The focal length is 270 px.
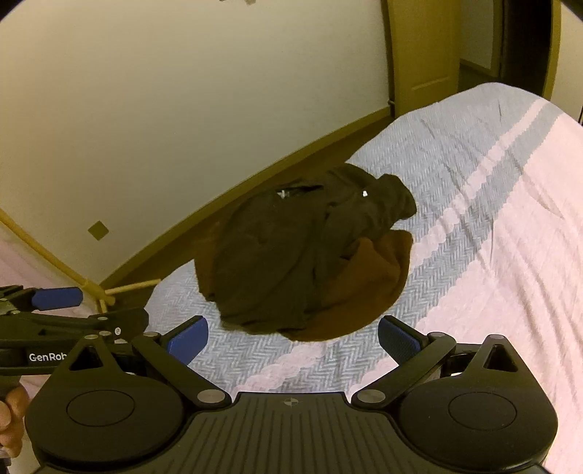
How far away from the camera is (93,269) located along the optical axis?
3.879ft

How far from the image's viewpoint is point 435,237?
38.9cm

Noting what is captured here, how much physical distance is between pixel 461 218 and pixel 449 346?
391 mm

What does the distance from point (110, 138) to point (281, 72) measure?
0.858 metres

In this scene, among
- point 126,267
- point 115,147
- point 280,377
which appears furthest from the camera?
point 126,267

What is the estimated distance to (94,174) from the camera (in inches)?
36.30

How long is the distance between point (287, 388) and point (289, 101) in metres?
1.347

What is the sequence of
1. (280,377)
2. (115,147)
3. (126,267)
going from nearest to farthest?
(280,377), (115,147), (126,267)

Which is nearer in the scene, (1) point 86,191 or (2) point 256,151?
(1) point 86,191

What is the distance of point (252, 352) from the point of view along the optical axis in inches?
14.64

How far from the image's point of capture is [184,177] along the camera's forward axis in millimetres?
1230

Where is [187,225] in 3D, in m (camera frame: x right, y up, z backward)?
(-0.581, 0.125, -1.392)

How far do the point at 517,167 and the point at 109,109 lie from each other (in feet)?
4.329

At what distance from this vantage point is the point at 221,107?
3.619 feet

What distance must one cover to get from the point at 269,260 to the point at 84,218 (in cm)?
115.6

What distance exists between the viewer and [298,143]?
58.95 inches

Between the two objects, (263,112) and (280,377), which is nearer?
(280,377)

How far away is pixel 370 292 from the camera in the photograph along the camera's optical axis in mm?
374

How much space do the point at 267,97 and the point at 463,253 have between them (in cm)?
119.4

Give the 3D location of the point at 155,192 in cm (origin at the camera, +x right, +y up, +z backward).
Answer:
(-68.3, 27.5, -118.2)

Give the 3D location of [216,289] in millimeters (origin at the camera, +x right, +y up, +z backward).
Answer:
(-122, -65, -408)

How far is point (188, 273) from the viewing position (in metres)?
0.469

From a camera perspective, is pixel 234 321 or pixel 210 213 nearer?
pixel 234 321
